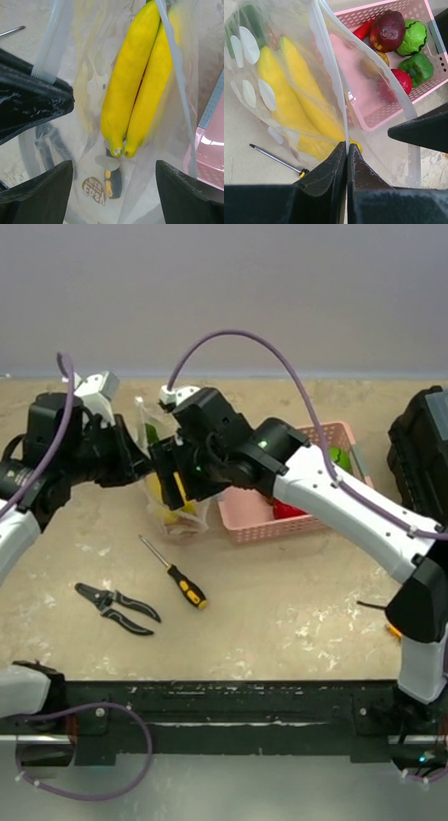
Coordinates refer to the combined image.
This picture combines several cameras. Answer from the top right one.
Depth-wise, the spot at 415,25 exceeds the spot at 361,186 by 36 cm.
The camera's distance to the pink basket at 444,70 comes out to 47 cm.
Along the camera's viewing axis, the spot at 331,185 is 7 cm out.
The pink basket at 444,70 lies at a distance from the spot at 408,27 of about 14 cm.
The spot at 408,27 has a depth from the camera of 43 cm.
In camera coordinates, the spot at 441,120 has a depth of 16 cm.
